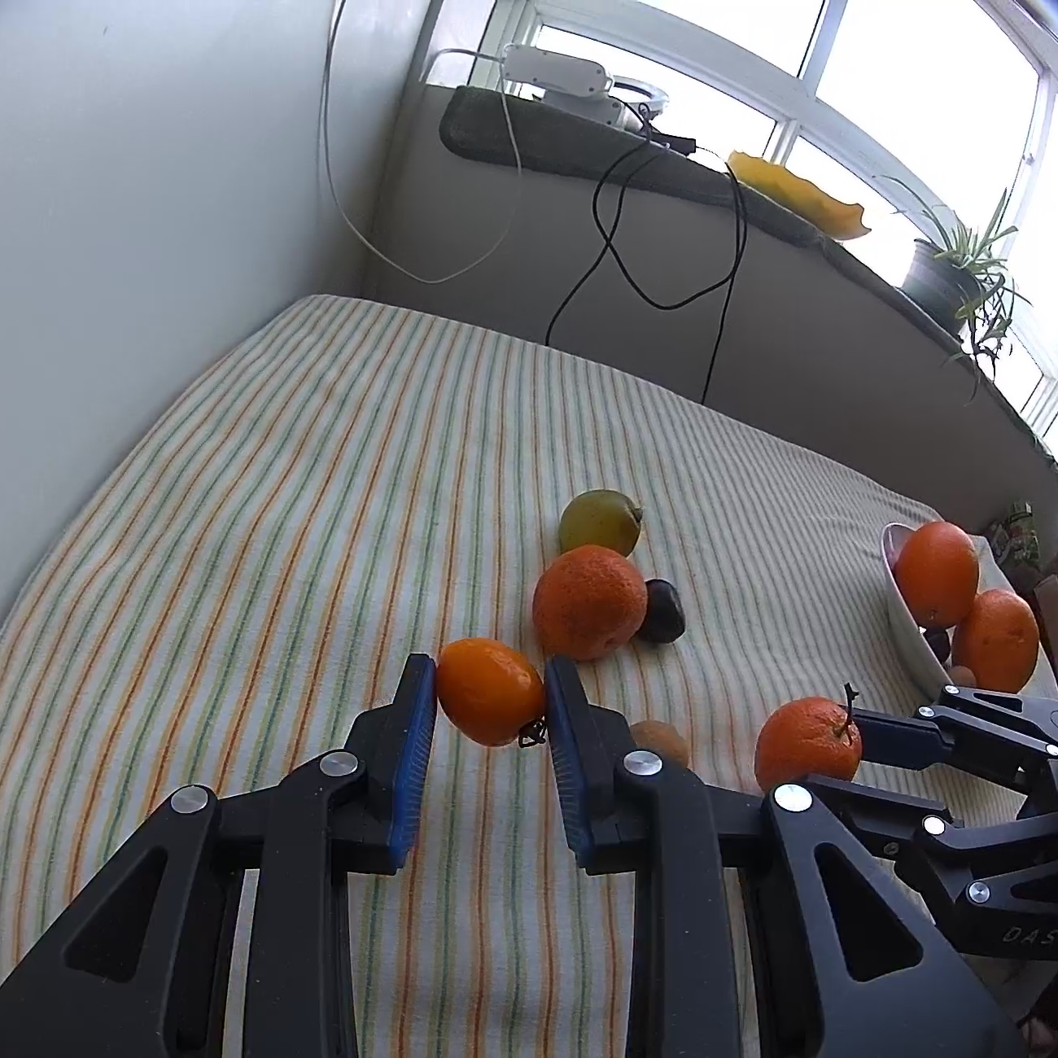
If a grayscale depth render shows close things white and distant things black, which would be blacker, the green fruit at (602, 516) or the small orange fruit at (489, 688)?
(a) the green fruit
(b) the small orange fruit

(a)

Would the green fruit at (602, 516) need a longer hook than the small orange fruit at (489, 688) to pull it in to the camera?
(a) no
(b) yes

(b)

